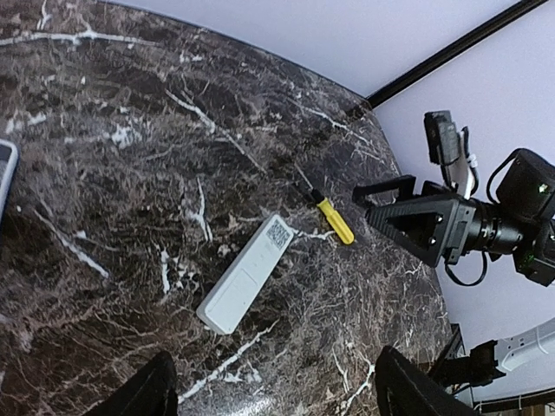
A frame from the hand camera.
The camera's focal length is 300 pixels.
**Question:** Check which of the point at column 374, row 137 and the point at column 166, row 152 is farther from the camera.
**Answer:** the point at column 374, row 137

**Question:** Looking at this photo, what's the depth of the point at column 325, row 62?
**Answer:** 65.0 cm

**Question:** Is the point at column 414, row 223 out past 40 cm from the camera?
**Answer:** no

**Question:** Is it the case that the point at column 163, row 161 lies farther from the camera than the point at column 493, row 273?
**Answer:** no

